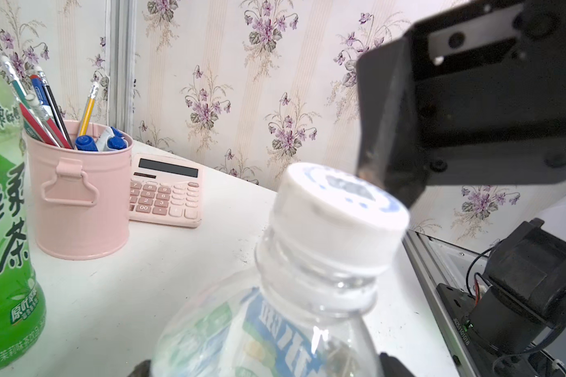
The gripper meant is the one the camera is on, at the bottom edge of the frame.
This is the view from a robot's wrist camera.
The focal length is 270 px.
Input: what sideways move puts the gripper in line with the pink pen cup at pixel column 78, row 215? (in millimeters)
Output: 189 to the left
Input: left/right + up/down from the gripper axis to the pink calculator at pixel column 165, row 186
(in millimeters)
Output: 168 to the left / 68 down
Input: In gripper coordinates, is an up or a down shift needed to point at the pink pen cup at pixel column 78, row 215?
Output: down
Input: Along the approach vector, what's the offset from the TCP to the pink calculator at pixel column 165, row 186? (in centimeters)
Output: 35.3
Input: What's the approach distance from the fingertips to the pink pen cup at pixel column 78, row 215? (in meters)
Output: 0.180
